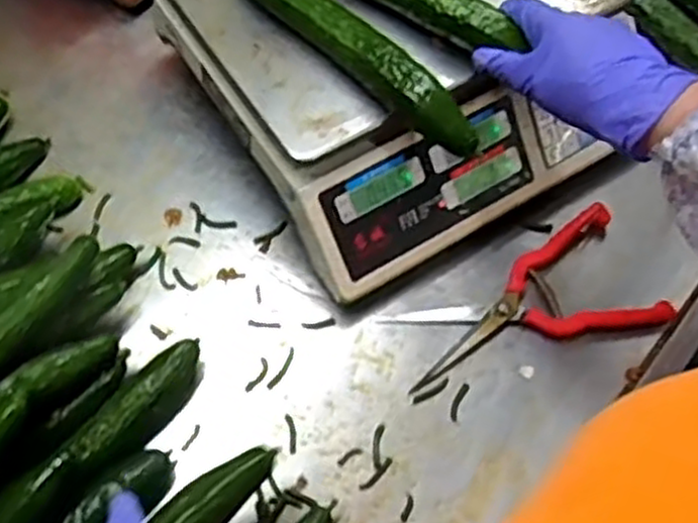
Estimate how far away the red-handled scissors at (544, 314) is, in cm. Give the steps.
Opposite edges: (409, 393), (676, 308)
True span across the view ≈ 22.5 cm
Apparent span = √((676 - 409)² + (393 - 308)²) = 280 px
Focal length ≈ 770 px
Depth = focal length × true span / apparent span = 770 × 22.5 / 280 = 61.9 cm
